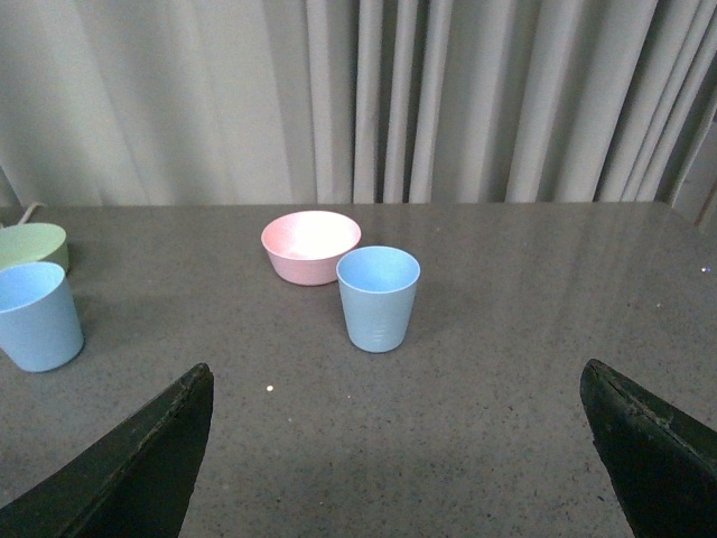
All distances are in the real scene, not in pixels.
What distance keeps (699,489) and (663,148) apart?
2.497ft

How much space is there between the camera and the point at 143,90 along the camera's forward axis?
636 millimetres

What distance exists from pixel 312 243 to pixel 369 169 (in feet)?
0.56

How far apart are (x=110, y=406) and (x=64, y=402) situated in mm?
43

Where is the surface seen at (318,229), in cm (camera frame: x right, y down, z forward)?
(-5.5, -6.2, 61.2)

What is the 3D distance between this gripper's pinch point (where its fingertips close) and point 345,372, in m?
0.32

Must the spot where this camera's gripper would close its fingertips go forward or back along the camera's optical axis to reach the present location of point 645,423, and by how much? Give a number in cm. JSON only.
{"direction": "back", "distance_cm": 2.1}

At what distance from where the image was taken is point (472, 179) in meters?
0.72

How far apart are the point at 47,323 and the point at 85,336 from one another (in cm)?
7.4

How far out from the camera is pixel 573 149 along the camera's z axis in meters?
0.69

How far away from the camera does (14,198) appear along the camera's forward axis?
74.2 cm

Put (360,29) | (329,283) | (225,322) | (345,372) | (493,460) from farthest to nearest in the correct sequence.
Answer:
(360,29), (329,283), (225,322), (345,372), (493,460)

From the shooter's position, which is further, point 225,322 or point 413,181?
point 413,181

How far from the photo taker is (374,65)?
0.60 m

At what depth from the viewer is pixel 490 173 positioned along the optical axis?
0.73 m

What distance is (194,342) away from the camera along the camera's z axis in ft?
1.48

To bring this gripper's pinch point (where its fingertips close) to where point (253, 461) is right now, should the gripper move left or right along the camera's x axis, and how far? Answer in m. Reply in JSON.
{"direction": "left", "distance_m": 0.088}

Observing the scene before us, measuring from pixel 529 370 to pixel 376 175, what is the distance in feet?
1.37

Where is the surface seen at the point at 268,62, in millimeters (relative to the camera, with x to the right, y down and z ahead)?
(-125, -294, 614)

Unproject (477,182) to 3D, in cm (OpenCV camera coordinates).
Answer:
(19.2, -14.9, 72.0)

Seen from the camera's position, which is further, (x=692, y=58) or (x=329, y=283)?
(x=692, y=58)

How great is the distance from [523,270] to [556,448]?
0.27m

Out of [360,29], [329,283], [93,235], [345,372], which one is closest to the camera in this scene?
[345,372]

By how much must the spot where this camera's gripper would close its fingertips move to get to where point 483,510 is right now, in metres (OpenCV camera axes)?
(0.078, 0.140, 0.204)

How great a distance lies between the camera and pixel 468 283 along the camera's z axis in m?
0.54

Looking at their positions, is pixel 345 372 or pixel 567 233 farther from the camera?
pixel 567 233

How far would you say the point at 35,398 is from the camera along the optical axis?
38.9 centimetres
